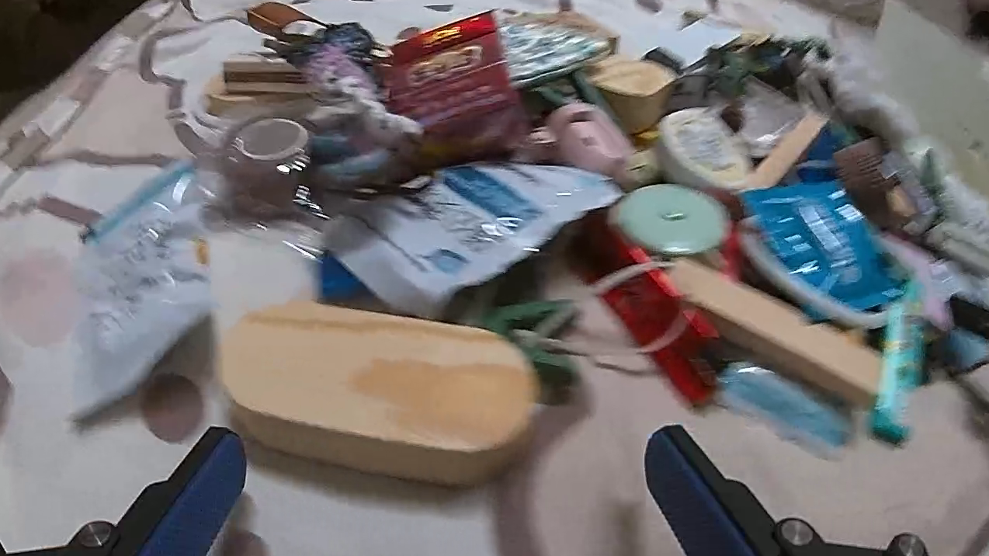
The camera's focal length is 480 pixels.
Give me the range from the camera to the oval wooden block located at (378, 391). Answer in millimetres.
~116 millimetres
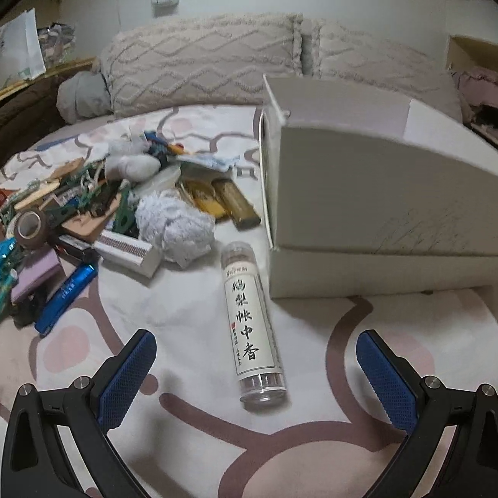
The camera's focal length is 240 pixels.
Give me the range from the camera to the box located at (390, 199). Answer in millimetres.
~99 millimetres
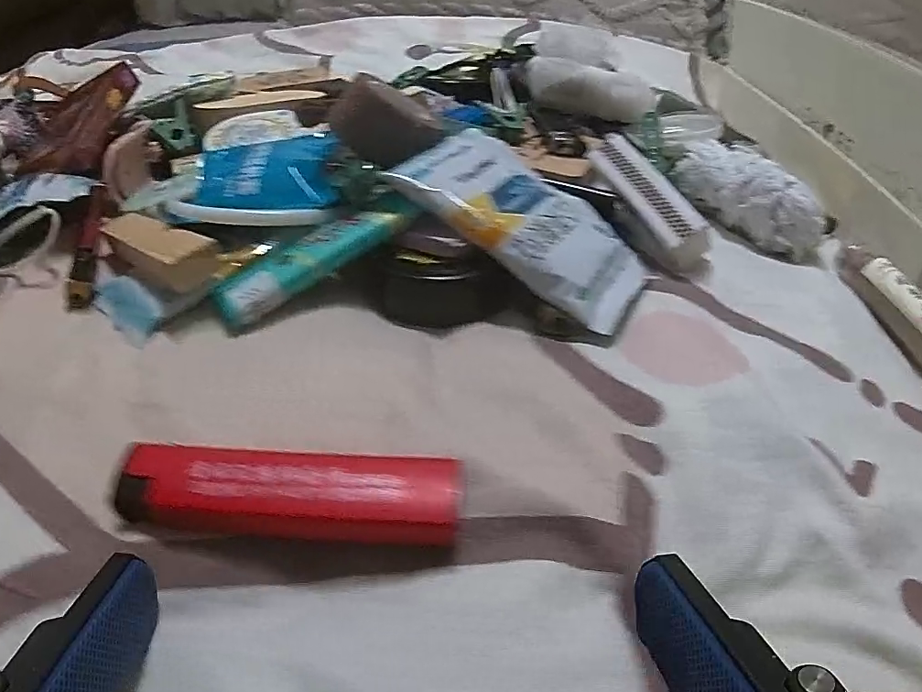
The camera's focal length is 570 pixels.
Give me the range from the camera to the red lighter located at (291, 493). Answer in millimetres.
~113 millimetres
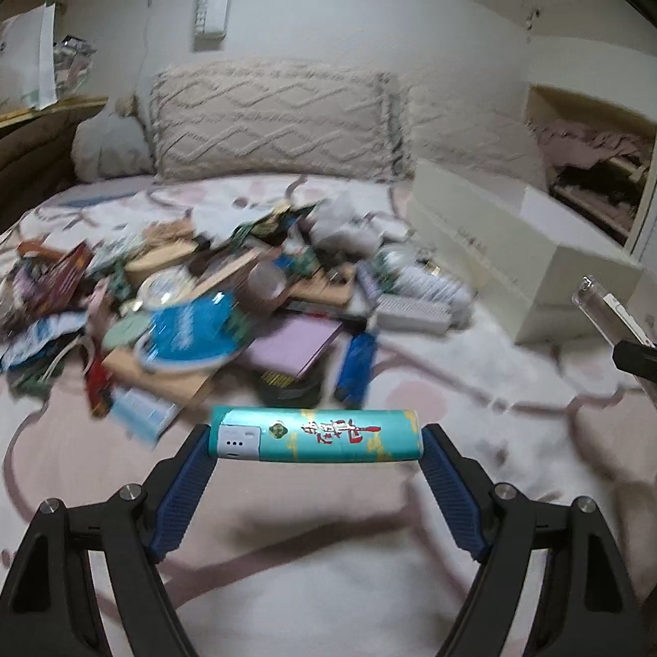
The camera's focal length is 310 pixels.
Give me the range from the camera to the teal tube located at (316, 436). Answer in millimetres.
~107 millimetres
